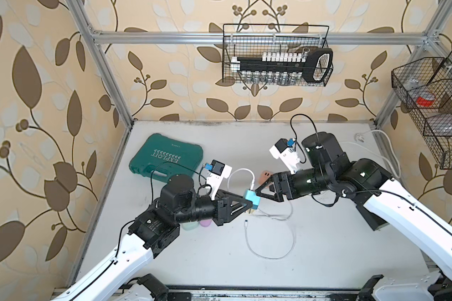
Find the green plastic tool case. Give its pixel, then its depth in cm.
(159, 157), 104.0 cm
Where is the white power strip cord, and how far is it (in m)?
(359, 137), 1.131 m
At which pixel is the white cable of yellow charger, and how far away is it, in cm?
(292, 224), 91.6 cm
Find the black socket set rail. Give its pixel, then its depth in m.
(252, 70), 0.869 m
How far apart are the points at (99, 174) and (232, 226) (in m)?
0.571
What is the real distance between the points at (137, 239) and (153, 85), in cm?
76.4
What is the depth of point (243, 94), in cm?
114.7
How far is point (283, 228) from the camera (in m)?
0.899
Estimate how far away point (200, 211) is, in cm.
60.2
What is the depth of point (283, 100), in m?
1.178
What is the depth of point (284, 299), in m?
0.771
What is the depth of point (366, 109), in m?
1.208
